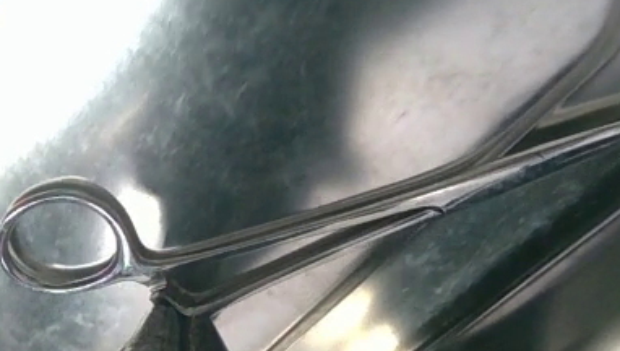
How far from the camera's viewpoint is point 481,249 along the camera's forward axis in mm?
146

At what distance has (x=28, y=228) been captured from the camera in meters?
0.141

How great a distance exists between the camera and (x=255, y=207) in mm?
141

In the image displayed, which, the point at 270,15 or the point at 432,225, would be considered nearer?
the point at 270,15

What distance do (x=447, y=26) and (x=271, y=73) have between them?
1.19 inches

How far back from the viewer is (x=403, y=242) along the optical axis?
0.478ft

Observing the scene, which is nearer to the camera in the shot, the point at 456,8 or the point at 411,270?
the point at 456,8

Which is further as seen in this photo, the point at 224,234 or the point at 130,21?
the point at 224,234

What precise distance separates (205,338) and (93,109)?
4.8cm

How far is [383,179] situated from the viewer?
13.9 cm

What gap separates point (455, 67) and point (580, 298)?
4.8cm

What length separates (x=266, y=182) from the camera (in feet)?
0.455

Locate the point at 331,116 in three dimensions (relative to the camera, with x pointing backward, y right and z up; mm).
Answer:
(-132, 3, 11)

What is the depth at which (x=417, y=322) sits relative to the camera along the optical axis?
155 millimetres

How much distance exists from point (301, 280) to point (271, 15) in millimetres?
56

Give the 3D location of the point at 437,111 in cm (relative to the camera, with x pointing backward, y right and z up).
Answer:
(-13.2, 2.2, 1.1)

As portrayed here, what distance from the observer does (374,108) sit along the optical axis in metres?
0.132

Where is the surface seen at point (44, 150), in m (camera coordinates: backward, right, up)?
(-0.133, -0.052, 0.005)

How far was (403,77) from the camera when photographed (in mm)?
129

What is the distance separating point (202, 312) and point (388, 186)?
0.044 metres
